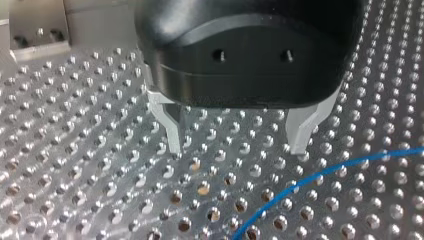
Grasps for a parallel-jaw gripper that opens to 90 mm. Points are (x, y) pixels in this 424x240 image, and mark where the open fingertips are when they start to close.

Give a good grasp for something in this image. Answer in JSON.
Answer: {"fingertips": [[258, 172], [292, 235]]}

